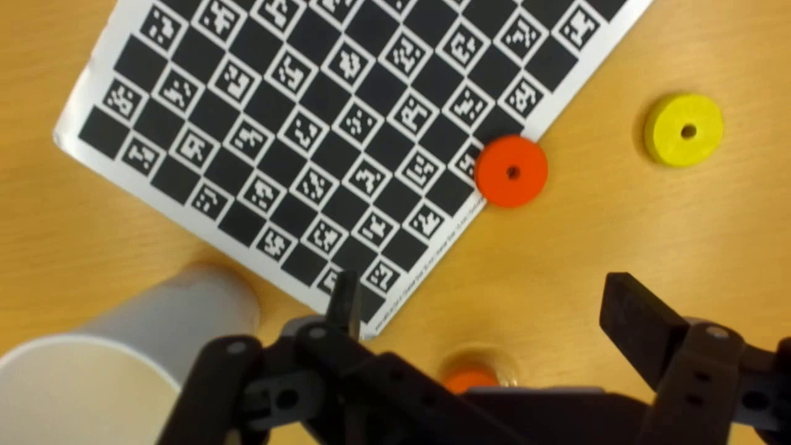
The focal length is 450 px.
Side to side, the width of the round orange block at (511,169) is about 4 cm.
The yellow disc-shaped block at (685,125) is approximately 4 cm in width.
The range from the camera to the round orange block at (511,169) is 23 cm.
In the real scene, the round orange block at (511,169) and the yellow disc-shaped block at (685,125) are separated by 9 cm, point to point.
